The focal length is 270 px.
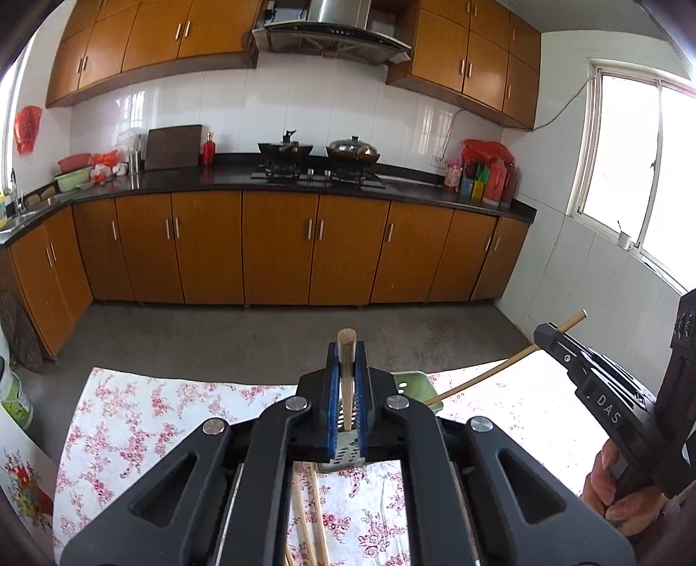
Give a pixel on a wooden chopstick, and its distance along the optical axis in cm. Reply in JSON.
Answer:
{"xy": [346, 383], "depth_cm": 11.1}

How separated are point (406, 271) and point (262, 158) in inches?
45.31

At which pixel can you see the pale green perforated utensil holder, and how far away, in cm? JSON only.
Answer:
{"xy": [413, 385], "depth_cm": 29.8}

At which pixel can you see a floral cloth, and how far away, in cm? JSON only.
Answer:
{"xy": [143, 418], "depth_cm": 28.1}

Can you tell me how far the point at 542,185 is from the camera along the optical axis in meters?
1.44

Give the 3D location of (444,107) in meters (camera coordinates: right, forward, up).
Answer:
(0.720, 1.578, 1.296)

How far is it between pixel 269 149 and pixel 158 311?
113.2 centimetres

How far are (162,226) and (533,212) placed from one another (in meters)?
2.33

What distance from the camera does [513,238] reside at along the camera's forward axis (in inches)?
63.50

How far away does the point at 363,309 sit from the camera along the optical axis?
5.517 ft

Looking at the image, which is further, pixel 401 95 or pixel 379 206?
pixel 401 95

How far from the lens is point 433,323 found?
166.1 centimetres

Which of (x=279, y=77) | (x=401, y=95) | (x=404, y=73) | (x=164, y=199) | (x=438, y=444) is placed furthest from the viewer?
(x=401, y=95)

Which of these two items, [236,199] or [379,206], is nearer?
[236,199]

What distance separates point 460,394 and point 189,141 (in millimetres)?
1849

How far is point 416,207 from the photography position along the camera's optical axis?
1361 millimetres

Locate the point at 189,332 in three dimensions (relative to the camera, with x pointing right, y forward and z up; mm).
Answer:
(-852, 1251, -265)

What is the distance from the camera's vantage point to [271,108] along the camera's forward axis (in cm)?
138.3

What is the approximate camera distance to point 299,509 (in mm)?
238

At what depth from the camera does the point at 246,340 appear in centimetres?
129.6
